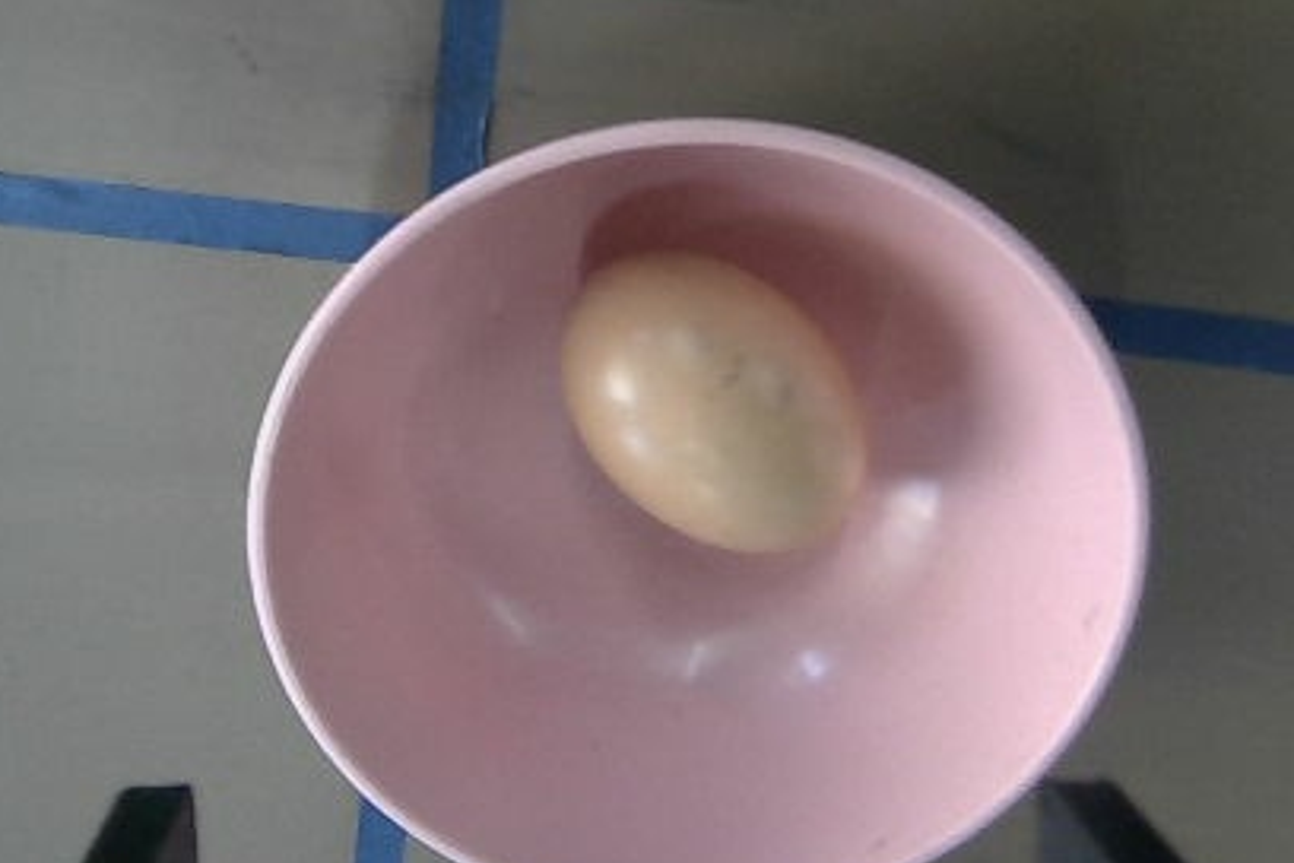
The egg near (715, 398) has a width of 56 millimetres.
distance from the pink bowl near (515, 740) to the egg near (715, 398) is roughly 73 millimetres
